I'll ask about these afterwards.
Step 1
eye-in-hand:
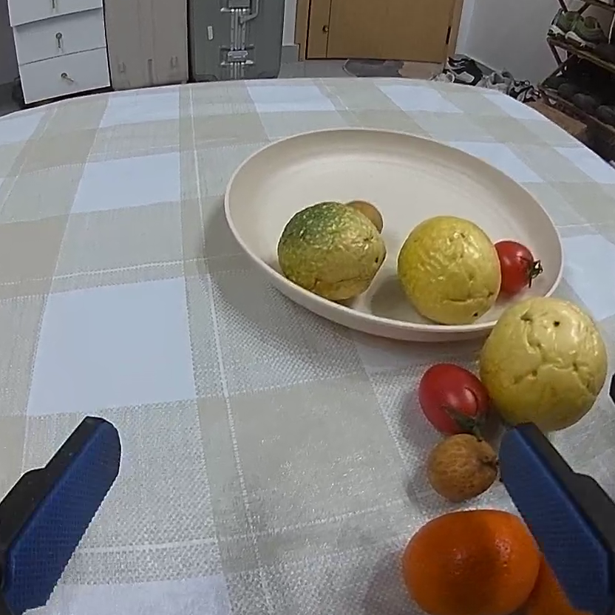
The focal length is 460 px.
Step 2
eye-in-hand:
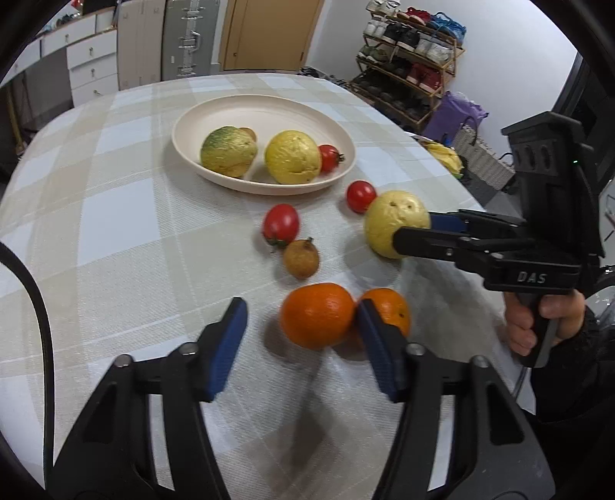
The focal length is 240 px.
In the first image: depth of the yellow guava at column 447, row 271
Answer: 187 millimeters
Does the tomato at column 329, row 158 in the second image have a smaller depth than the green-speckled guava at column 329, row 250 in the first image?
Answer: Nope
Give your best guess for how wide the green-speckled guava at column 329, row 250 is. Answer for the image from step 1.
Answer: 45 millimeters
